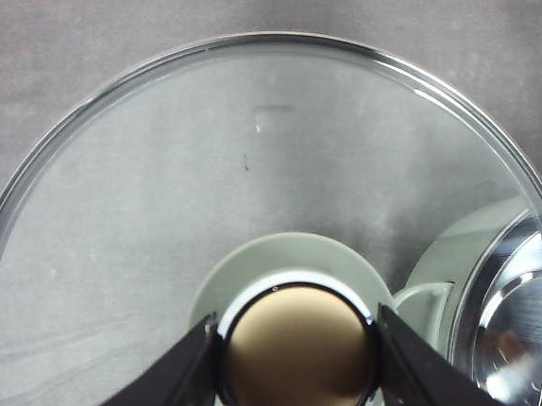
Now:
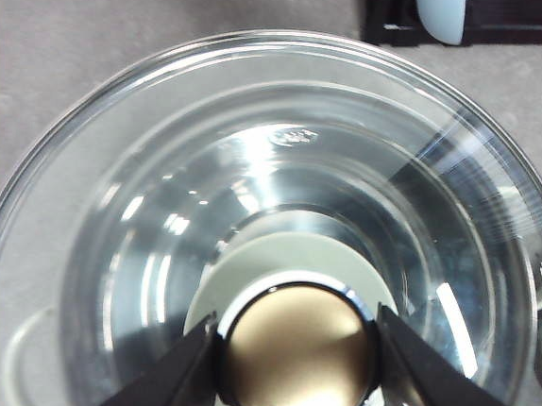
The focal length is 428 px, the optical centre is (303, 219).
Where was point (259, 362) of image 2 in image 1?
moved
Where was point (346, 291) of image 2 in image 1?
moved
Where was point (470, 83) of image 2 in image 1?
out of view
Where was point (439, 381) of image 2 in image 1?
on the gripper
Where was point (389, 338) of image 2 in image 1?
on the gripper
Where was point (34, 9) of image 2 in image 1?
[398, 10]
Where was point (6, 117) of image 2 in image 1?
[341, 91]
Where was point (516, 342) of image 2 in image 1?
out of view
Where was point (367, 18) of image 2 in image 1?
out of view
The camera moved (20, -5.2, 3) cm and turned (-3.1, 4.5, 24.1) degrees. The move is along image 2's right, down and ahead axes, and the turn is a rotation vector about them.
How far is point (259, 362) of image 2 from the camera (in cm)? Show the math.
Same point in image 1: it moved, so can't triangulate
Depth by eye: about 9.4 cm
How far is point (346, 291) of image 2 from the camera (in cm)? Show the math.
Same point in image 1: it moved, so can't triangulate
Depth by eye: about 9.8 cm
